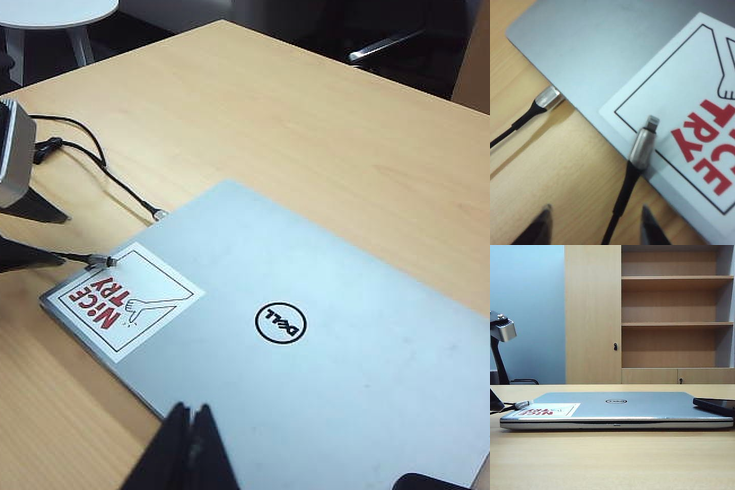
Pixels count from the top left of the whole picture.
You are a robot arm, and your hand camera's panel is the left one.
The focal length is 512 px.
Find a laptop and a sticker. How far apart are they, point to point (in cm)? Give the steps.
Laptop: pixel (326, 328), depth ≈ 39.8 cm
Sticker: pixel (124, 299), depth ≈ 41.4 cm
Offset in the image plane ≈ 16.2 cm
Depth offset = 41.4 - 39.8 = 1.6 cm
Distance = √(offset in the image plane² + depth offset²) = √(16.2² + 1.6²) = 16.3 cm
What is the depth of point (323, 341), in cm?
38.8
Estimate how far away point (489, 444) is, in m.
0.332
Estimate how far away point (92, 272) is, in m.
0.436
